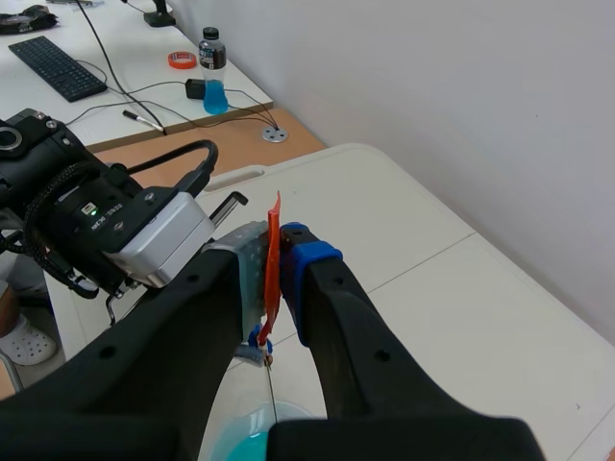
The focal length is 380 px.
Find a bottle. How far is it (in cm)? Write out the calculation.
Pixel: (212, 50)
Edges: (211, 27), (215, 113)
Size in the image = √((215 − 211)² + (113 − 27)²) = 86 px
Physical size ≈ 22.7 cm
Depth = focal length × physical size / size in the image = 380 × 22.7 / 86 = 100.3 cm
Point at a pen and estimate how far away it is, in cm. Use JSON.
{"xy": [129, 114], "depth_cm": 101.4}
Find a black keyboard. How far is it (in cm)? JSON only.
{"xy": [54, 66], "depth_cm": 111.8}
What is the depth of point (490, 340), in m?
0.455
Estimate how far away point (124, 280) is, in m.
0.219
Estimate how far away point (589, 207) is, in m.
0.559
